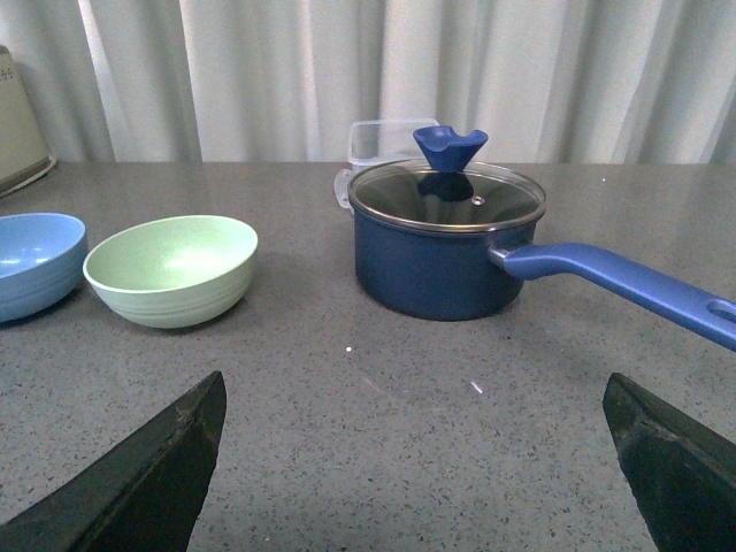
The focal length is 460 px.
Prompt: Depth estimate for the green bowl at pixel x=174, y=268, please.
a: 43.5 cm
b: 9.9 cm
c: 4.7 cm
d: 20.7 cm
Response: a

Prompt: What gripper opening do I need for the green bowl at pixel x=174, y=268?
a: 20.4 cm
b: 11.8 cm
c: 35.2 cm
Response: b

